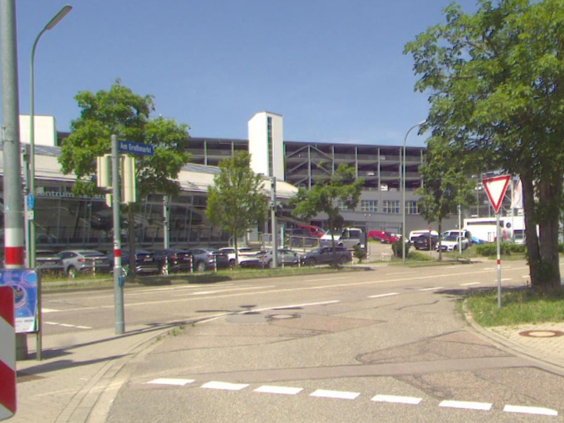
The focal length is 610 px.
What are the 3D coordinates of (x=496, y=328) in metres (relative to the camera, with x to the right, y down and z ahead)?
(4.01, 2.09, 10.87)

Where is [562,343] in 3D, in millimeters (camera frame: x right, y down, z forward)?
(4476, 2016, 9141)

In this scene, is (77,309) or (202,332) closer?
(202,332)

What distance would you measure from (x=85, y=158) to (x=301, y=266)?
714 inches

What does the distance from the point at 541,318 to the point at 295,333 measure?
4880 millimetres

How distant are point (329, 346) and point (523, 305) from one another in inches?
215

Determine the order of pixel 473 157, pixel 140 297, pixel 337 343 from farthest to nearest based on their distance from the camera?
pixel 140 297, pixel 473 157, pixel 337 343

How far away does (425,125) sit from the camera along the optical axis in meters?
17.5

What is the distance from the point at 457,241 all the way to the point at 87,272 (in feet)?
124

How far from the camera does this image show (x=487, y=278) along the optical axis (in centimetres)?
2686

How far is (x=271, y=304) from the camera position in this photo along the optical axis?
17.0 meters

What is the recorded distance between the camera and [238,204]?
35673 millimetres

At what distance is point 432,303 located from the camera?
52.4 feet

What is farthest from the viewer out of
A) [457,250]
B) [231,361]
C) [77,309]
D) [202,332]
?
[457,250]

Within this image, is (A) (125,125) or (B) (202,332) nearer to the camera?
(B) (202,332)

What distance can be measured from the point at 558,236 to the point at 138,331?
33.8ft

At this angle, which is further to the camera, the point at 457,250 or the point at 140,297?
the point at 457,250

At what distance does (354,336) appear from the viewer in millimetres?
10544

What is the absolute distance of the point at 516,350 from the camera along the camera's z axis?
8.82 meters

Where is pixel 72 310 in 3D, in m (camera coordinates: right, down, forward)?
(-5.22, 2.44, 16.29)

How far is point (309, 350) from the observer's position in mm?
9195

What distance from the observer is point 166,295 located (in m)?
20.6

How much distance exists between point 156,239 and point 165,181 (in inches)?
1017
